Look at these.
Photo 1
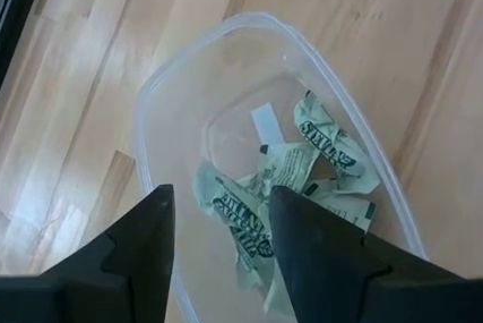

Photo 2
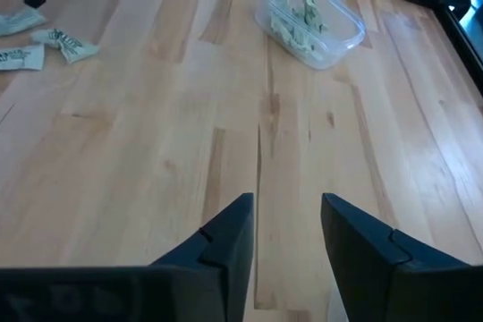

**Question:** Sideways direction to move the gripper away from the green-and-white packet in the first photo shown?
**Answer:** Left

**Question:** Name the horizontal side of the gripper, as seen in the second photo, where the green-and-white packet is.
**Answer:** Left

